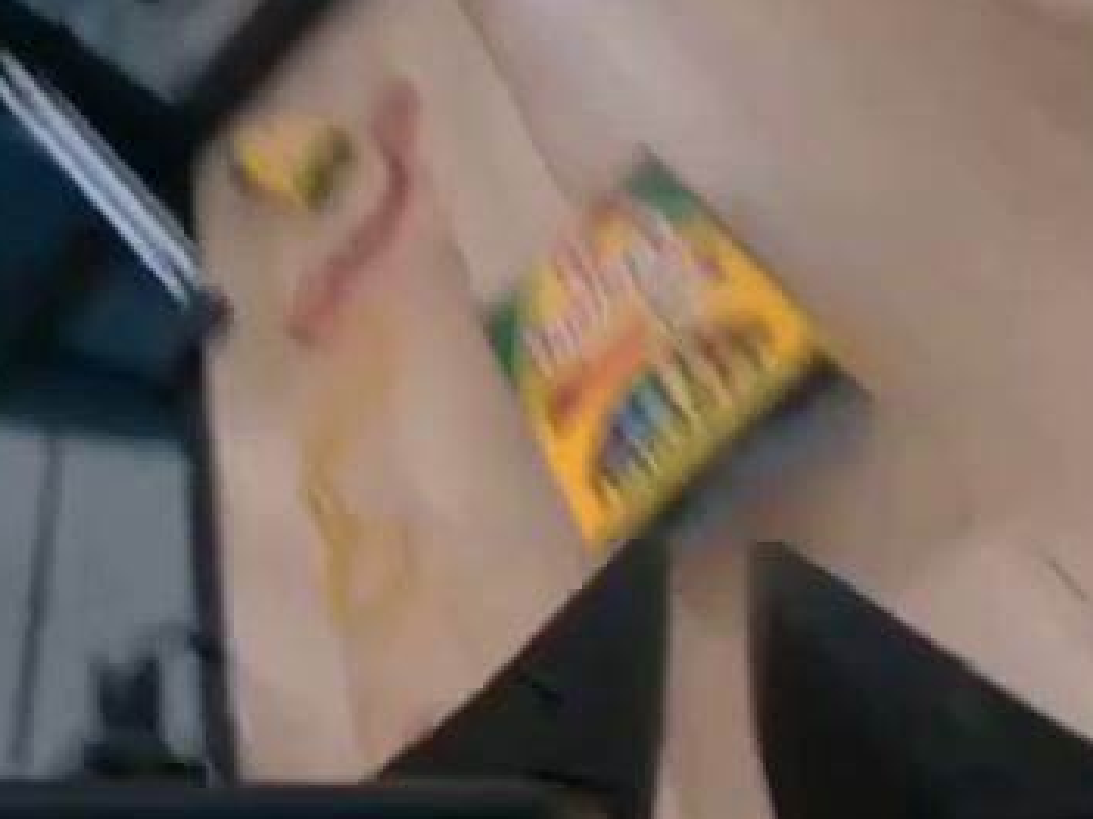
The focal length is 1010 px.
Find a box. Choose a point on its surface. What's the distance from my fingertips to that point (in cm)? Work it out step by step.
Where the fingertips would meet: pixel (722, 580), depth: about 10.9 cm
Box: pixel (655, 344), depth: about 25.7 cm
Forward = object depth - fingertip depth = 25.7 - 10.9 = 14.8 cm
Right of the fingertips: about -0.3 cm
Down from the fingertips: about -3.5 cm
Straight-line distance = sqrt(forward^2 + right^2 + down^2) = sqrt(14.8^2 + (-0.3)^2 + (-3.5)^2) = 15.2 cm
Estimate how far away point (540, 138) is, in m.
0.379
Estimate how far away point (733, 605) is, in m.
0.239
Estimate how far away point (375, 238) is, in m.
0.426
